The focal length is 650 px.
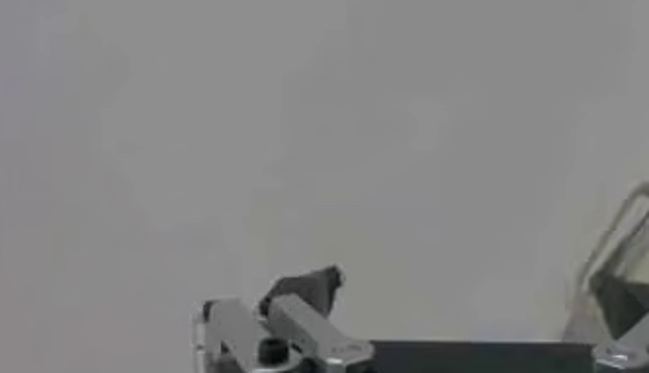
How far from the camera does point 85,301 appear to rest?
1.987 ft

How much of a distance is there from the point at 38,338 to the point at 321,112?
30.8 cm

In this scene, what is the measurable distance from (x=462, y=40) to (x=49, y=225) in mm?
391

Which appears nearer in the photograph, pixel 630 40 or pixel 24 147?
pixel 630 40

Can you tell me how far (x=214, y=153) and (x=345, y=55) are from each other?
0.467 feet

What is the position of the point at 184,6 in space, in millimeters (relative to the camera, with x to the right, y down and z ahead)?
(-119, -156, 577)

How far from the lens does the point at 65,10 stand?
0.58 m

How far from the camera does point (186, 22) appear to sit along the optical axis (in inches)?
22.77

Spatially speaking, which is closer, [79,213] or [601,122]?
[601,122]

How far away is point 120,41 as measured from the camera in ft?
1.92

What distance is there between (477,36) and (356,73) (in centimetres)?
11.4

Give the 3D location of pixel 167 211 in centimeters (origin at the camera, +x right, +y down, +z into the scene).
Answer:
(-13.3, 2.0, 59.4)

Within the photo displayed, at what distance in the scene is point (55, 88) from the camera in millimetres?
592

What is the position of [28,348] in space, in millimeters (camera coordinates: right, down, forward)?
(-246, 135, 611)

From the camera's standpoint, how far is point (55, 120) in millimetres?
595

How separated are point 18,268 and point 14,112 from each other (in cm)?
13.3

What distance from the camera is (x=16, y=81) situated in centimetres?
59.4

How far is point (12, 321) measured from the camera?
2.004 ft

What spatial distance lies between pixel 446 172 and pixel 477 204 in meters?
0.04

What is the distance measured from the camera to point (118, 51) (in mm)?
585
